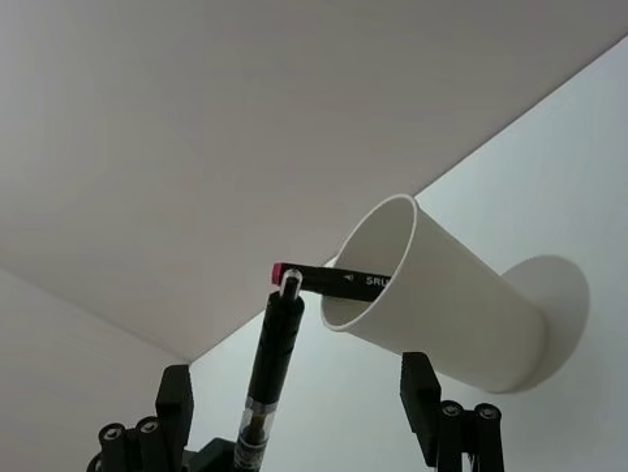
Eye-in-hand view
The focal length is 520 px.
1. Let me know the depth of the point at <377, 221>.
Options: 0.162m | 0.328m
0.328m
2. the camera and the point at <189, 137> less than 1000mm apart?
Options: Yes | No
Yes
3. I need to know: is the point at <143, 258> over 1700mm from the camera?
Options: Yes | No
No
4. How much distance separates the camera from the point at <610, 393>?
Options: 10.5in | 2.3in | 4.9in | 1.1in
10.5in
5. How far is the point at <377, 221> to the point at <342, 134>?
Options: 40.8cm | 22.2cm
22.2cm
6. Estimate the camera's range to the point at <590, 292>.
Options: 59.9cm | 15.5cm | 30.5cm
30.5cm
